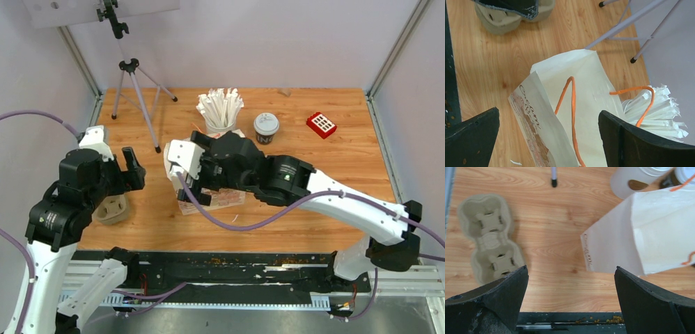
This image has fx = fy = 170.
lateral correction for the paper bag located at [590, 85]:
right: 6.7 centimeters
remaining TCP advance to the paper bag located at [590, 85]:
11.4 centimeters
